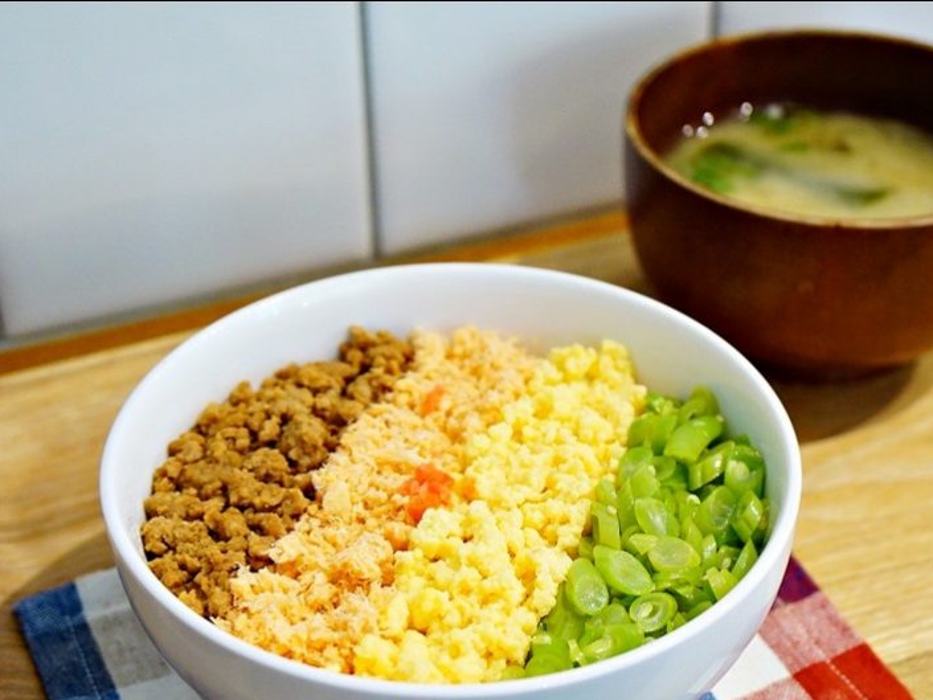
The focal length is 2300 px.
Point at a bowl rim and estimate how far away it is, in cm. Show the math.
Location: (434, 690)
Endpoints: (105, 516), (798, 490)
Size in the image = √((798 - 105)² + (516 - 490)²) = 693 px
Real size ≈ 15.4 cm
Distance from the camera = focal length · real size / size in the image = 2300 · 15.4 / 693 = 51.1 cm
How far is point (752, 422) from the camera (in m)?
0.573
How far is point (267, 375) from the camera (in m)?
0.600
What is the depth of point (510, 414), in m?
0.578
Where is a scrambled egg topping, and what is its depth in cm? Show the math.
Location: (446, 514)
Endpoints: (299, 660), (617, 343)
Size in the image = √((617 - 299)² + (660 - 343)²) = 449 px
Real size ≈ 10.7 cm
Distance from the camera = focal length · real size / size in the image = 2300 · 10.7 / 449 = 54.8 cm
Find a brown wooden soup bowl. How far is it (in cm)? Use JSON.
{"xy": [831, 260], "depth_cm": 62.2}
